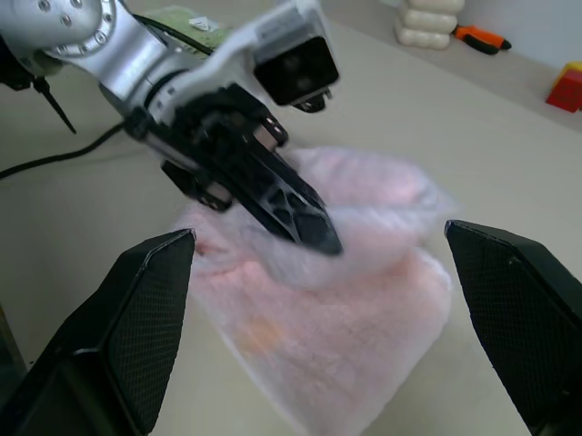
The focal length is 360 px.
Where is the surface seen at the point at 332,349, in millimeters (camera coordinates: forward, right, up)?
(219, 28, -81)

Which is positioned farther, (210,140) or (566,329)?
(210,140)

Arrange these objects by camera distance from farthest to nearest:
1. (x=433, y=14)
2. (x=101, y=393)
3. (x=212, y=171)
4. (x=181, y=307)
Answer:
(x=433, y=14)
(x=212, y=171)
(x=181, y=307)
(x=101, y=393)

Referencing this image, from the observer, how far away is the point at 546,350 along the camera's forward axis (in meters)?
0.06

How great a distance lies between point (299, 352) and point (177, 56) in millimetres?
195

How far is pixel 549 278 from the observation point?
0.214 ft

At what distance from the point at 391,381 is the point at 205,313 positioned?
120 mm

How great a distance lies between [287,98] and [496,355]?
0.17 metres

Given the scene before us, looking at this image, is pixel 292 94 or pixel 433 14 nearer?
pixel 292 94

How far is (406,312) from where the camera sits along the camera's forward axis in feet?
0.76

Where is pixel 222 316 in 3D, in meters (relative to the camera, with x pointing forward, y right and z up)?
(0.229, -0.041, -0.064)

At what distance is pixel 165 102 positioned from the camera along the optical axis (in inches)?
7.24

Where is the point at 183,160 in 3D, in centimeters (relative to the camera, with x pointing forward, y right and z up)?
(18.3, -5.3, 2.9)

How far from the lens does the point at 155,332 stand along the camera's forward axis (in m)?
0.07

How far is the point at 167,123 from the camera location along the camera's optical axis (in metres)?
0.19

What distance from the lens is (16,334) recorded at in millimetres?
212

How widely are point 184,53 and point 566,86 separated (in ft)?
1.72

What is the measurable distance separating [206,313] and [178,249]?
6.07 inches

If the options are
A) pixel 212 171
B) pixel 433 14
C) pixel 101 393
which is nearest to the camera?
pixel 101 393

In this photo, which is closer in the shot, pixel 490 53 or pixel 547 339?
pixel 547 339

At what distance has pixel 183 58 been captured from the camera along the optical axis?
0.713 ft

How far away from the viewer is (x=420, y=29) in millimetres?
592
